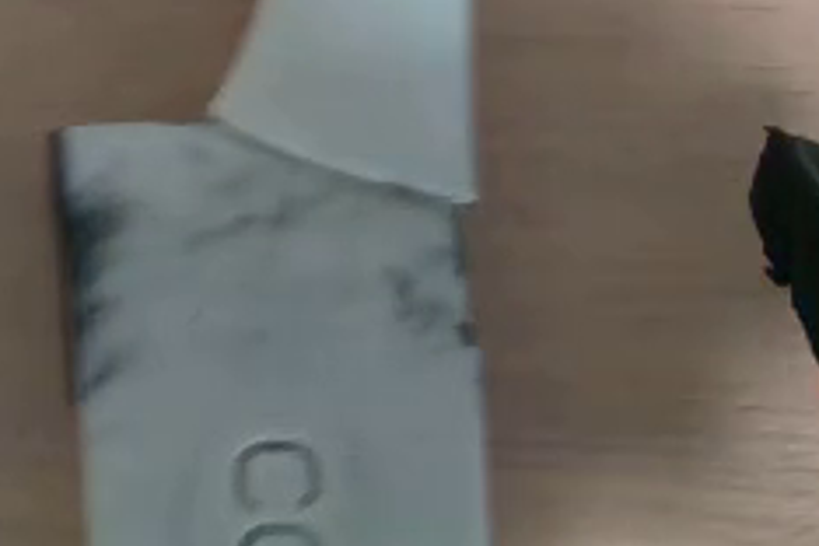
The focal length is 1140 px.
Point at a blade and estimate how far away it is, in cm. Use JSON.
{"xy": [267, 271], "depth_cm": 14.7}
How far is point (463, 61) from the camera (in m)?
0.151
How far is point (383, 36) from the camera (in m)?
0.150
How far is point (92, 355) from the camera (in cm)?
14.7
